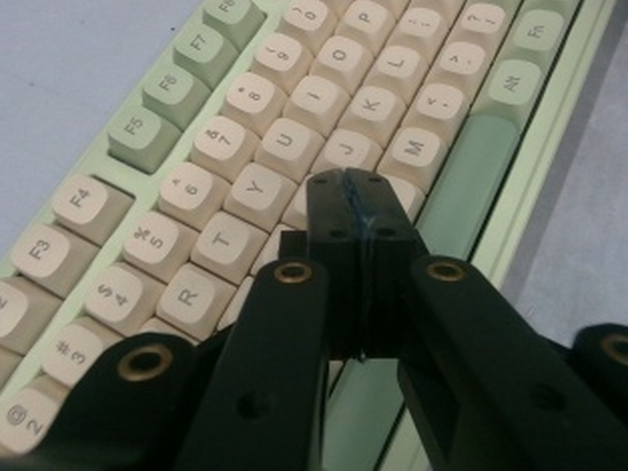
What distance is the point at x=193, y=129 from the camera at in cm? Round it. 15 centimetres
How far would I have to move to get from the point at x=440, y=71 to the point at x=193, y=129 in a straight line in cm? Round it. 8 centimetres
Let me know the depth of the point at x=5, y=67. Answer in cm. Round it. 22 centimetres
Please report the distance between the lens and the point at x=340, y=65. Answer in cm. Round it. 15 centimetres
